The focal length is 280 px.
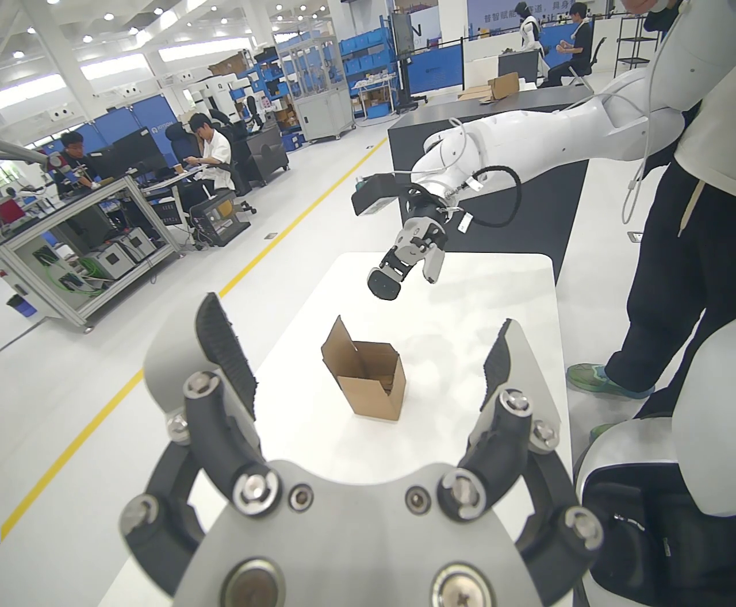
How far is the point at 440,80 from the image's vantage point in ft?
19.48

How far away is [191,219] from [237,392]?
3.35 m

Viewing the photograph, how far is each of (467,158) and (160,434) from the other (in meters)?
1.75

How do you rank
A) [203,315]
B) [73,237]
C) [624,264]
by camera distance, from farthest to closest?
[73,237] → [624,264] → [203,315]

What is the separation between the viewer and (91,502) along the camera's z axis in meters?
1.15

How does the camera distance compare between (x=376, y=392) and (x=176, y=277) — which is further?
(x=176, y=277)

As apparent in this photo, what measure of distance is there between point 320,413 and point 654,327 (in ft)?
3.09

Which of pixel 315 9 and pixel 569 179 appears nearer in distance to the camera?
pixel 569 179

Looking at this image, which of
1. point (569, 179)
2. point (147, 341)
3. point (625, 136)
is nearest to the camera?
point (625, 136)

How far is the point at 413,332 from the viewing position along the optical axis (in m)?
0.60

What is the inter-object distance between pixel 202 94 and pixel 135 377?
12.771 feet

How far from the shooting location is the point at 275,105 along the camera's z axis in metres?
6.18

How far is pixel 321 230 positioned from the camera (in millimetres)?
2636

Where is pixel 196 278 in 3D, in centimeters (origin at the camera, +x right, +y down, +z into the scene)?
(-151.5, -26.8, 253.2)

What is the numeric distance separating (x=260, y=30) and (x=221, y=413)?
8794 mm

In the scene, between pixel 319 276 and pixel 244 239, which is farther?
pixel 244 239

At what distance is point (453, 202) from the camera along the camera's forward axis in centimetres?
42.2

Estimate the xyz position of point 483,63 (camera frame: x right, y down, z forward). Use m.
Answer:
(0.968, -1.897, 2.015)

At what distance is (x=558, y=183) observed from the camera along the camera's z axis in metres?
1.03

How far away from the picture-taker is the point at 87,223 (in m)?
2.61

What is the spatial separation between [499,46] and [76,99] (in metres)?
7.92

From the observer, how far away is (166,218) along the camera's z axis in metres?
2.93

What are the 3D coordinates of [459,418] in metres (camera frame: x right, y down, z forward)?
(0.163, 0.180, 0.440)
